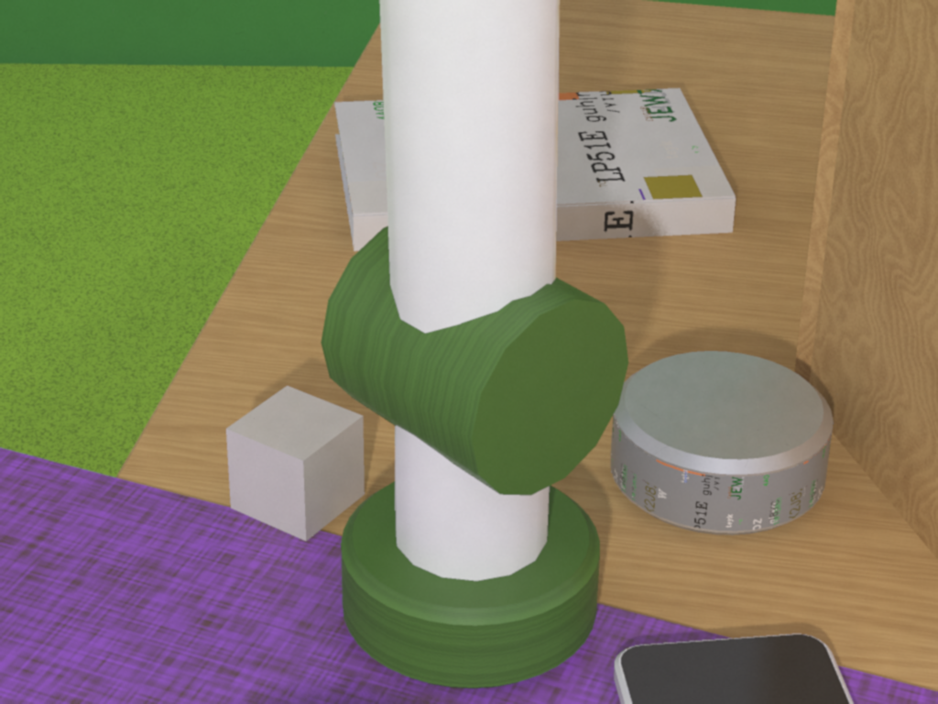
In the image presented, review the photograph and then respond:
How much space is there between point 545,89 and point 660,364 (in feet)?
0.752

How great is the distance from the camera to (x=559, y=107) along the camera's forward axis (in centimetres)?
105.5

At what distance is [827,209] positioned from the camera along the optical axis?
2.676ft

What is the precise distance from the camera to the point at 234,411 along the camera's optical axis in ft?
2.767

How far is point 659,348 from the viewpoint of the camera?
0.890 meters

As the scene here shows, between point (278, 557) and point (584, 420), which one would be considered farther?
point (278, 557)

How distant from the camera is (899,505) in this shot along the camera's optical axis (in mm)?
787

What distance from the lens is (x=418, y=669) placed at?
69.1 cm

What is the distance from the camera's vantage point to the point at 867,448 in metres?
0.806

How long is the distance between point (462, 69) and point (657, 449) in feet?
0.737

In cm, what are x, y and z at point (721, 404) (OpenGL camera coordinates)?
(9.8, -2.0, -78.8)

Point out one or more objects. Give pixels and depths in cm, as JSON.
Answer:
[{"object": "can", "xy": [721, 443], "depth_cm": 76.6}]

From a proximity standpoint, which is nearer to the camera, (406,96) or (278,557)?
(406,96)

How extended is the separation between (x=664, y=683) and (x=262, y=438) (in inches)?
7.03

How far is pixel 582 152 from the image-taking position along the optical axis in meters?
1.011

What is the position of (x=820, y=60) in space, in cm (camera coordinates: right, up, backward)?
(20.1, 16.7, -116.1)

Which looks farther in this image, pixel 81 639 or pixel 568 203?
pixel 568 203
